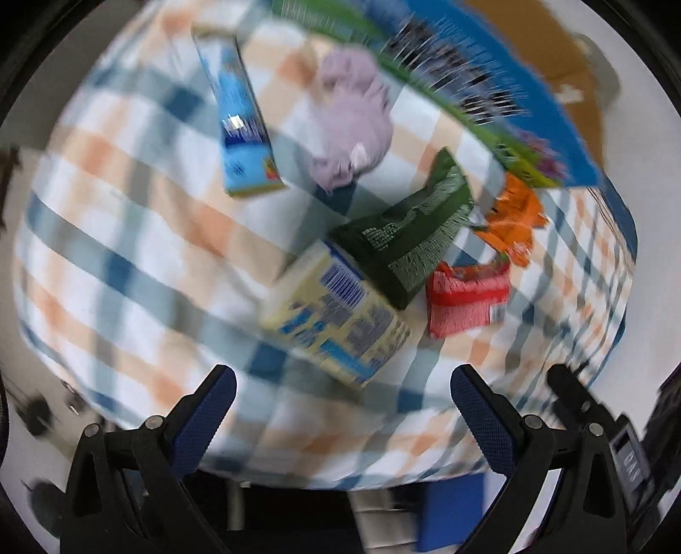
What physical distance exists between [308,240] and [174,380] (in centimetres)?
16.3

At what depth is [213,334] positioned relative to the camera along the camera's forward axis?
0.593ft

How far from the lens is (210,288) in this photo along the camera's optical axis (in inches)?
6.87

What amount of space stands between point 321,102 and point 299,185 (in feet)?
0.234

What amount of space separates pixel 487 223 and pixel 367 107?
15.7 centimetres

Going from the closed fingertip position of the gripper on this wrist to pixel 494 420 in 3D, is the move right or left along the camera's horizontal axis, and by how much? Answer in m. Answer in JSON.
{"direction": "right", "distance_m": 0.051}

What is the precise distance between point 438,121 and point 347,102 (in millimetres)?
85

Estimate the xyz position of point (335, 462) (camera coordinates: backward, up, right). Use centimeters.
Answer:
(-24.0, -18.9, -1.0)

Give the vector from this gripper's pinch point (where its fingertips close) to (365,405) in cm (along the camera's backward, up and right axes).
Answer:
(-10.1, -7.6, 2.1)

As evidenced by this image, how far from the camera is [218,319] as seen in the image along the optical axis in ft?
0.592

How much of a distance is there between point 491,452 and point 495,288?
0.209 m

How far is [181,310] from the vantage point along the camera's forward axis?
17.0 centimetres

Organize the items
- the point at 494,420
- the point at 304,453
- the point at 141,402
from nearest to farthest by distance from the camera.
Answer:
the point at 494,420
the point at 141,402
the point at 304,453

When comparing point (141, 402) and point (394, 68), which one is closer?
point (394, 68)

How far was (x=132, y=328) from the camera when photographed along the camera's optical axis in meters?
0.159

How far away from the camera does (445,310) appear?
225 mm

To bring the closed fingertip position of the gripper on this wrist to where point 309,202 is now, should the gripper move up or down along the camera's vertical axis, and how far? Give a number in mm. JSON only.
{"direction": "up", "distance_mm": 98}

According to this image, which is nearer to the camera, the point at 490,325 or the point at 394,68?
the point at 394,68

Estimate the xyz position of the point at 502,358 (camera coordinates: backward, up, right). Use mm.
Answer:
(-286, -90, 207)

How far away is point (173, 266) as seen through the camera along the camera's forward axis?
163 mm

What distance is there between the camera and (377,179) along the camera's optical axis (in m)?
0.193

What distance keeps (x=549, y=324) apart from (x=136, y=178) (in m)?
0.529

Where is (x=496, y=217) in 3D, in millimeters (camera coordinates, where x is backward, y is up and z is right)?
(-223, 72, 153)

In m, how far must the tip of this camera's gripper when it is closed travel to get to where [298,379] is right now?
0.094

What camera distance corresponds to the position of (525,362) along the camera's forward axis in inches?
12.09

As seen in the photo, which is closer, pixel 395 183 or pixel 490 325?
pixel 395 183

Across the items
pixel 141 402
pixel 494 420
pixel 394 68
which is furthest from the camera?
pixel 141 402
